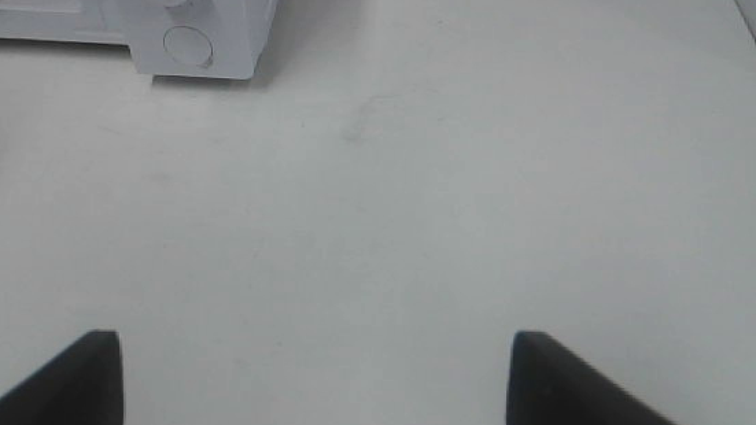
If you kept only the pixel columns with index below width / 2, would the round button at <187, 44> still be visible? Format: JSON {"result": "yes"}
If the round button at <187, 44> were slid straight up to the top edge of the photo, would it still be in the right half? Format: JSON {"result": "no"}
